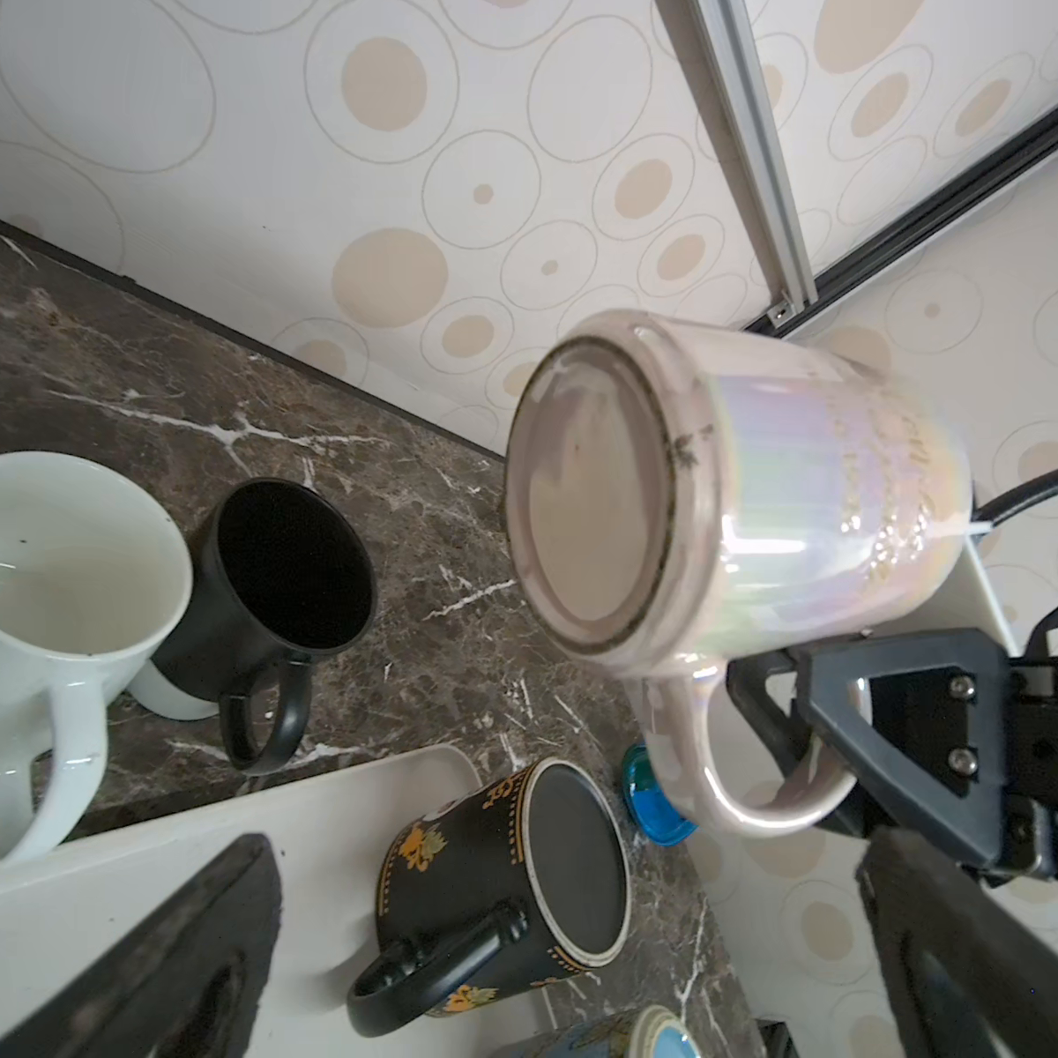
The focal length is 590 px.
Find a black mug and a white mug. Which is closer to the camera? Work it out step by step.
Black mug: pixel (502, 887), depth: about 30.2 cm
White mug: pixel (13, 655), depth: about 19.0 cm
Comparison: 19.0 < 30.2
Closer: white mug
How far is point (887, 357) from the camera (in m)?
0.754
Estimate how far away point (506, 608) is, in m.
0.626
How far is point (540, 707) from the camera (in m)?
0.588
